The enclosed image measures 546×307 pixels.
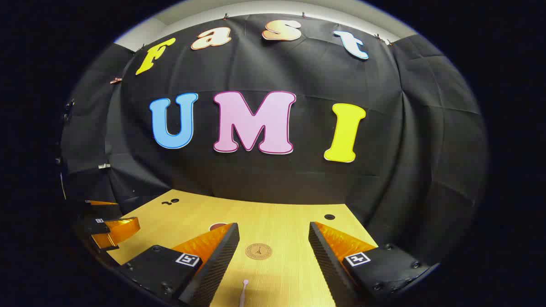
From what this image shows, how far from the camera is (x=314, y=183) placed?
2.236ft

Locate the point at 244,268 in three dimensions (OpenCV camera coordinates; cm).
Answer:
(-7.9, 36.8, 28.7)

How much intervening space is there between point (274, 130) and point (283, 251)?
0.534 meters

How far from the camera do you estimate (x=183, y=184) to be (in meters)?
0.714

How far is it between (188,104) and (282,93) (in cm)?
44.2

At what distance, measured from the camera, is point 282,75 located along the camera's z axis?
563mm

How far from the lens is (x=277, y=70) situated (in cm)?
55.7

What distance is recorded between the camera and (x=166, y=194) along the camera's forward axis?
0.681m

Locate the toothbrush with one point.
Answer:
(241,306)

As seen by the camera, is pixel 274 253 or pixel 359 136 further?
pixel 359 136

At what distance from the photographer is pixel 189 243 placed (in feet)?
0.287

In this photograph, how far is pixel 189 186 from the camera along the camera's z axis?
0.715 meters

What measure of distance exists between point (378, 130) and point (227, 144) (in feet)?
2.459

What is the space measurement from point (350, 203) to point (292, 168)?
41.7cm

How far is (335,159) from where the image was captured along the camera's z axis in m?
0.641

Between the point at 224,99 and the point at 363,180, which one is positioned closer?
the point at 224,99

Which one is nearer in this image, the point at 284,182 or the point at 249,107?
the point at 249,107

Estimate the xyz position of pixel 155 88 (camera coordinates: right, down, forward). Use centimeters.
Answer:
(-65.0, -43.1, 54.2)
